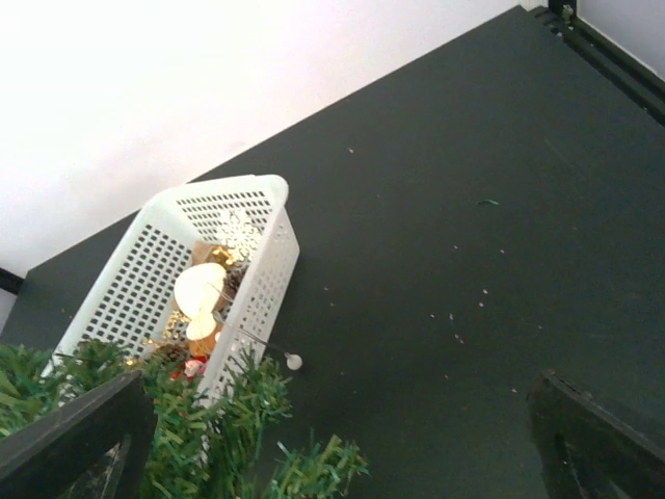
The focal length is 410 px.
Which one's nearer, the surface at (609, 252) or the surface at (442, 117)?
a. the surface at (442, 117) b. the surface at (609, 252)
b. the surface at (609, 252)
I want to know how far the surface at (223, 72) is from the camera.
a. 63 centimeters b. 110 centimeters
a. 63 centimeters
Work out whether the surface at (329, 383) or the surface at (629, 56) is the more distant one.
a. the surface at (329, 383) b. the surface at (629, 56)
b. the surface at (629, 56)
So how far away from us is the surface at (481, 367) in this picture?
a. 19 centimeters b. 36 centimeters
b. 36 centimeters
